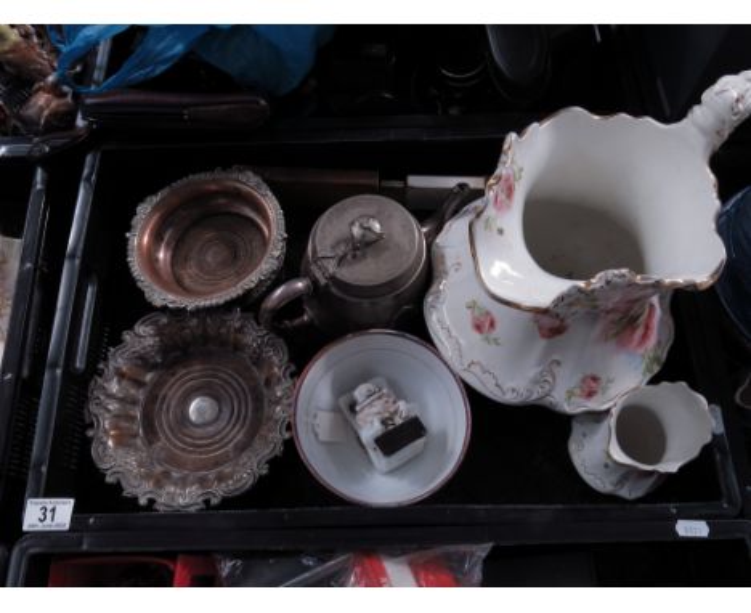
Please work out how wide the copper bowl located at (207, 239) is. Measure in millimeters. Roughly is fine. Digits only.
162
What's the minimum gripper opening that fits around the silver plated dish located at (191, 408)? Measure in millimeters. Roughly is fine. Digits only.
215
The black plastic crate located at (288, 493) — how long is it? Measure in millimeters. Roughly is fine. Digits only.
683
